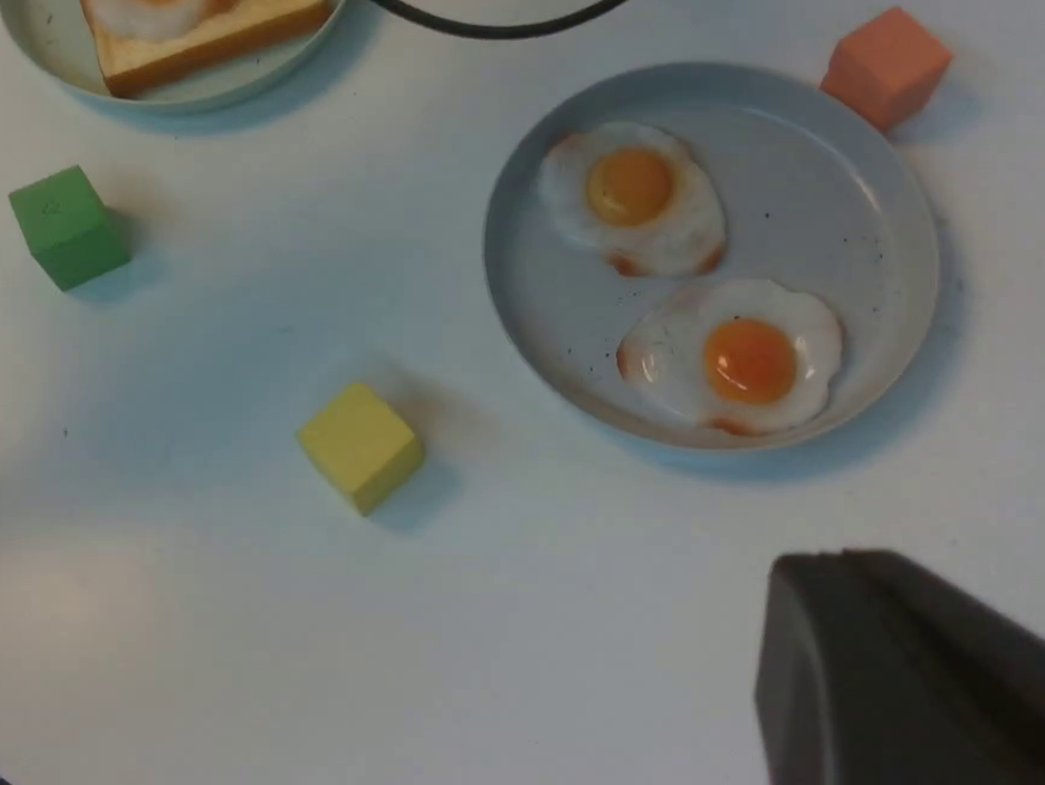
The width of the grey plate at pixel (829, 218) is 20.0 cm.
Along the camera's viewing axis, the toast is 54.5 cm out.
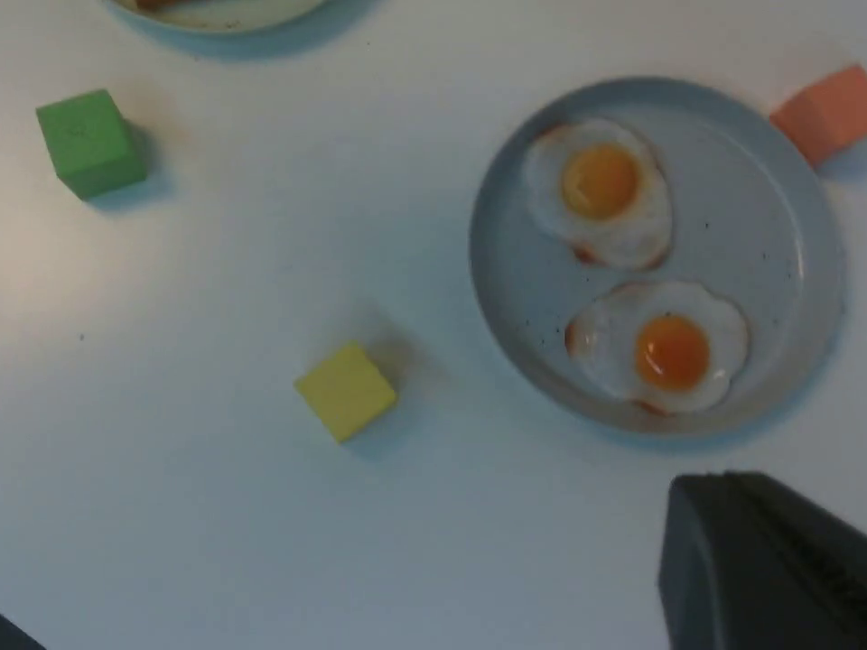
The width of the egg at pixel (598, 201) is 8.0 cm.
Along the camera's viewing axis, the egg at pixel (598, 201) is 44.4 cm out.
